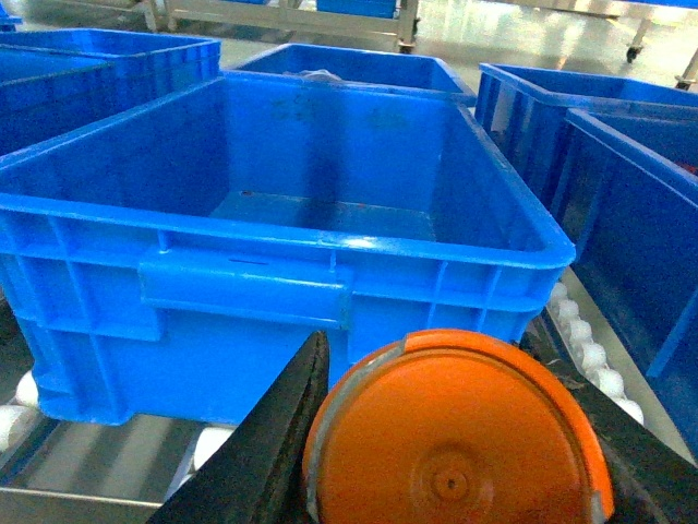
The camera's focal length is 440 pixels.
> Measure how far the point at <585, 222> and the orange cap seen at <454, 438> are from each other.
20.5 in
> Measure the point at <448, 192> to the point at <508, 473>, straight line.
18.4 in
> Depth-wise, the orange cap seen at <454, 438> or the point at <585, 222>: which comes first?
the orange cap seen at <454, 438>
